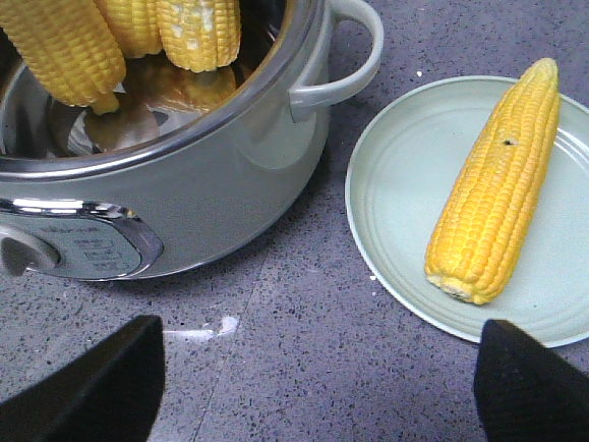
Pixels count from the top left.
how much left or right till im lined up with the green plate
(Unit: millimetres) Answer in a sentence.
I'd say 162 mm right.
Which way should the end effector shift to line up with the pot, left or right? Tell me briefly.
Left.
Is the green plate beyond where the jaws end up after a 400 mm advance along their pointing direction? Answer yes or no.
No
